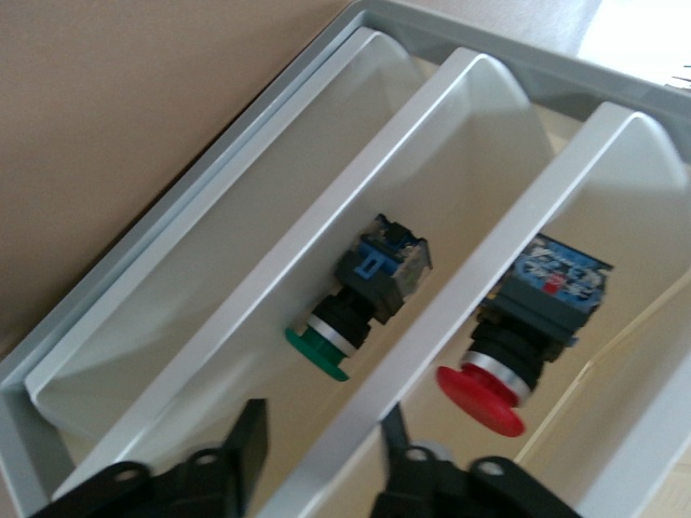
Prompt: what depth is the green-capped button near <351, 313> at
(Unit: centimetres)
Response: ~19.7 centimetres

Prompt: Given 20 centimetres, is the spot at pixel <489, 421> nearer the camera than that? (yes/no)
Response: yes

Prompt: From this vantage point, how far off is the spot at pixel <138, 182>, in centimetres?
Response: ~20.2 centimetres

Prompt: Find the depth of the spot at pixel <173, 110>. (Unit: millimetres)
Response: ~194 millimetres

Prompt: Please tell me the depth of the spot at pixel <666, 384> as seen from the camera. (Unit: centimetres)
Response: ~12.2 centimetres

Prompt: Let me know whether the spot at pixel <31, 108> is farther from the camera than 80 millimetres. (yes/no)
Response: yes

